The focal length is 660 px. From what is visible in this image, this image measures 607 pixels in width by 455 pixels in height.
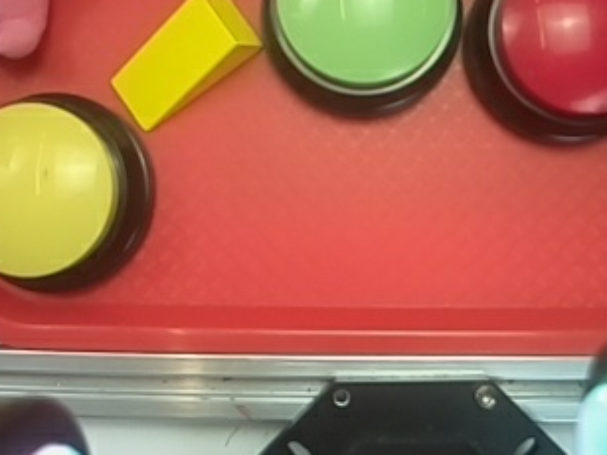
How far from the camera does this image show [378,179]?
11.27 inches

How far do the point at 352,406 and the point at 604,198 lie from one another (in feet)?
0.47

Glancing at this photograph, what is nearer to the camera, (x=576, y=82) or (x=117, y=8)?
(x=576, y=82)

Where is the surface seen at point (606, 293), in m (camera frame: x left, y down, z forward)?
(-0.134, 0.030, 0.281)

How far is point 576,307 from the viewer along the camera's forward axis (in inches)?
11.10

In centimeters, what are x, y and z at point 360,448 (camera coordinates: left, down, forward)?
(-2.2, 8.8, 26.0)

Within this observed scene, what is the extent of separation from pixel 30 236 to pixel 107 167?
0.132 feet

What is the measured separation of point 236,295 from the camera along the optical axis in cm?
28.8

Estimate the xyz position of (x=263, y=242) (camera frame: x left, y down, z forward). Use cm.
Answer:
(1.8, 0.7, 28.8)

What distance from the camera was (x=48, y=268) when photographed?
0.861ft

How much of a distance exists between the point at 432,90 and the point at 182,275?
13.5 cm

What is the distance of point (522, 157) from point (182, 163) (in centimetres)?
15.1

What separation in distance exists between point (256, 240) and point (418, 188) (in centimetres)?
7.5

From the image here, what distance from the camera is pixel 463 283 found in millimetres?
284

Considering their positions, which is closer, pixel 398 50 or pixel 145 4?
pixel 398 50

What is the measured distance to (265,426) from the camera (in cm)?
28.5

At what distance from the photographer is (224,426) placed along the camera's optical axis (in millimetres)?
286

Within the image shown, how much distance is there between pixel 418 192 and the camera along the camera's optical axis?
11.24 inches

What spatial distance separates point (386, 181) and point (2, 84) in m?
0.18

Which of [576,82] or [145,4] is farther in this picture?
[145,4]

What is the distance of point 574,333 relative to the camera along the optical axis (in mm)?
271
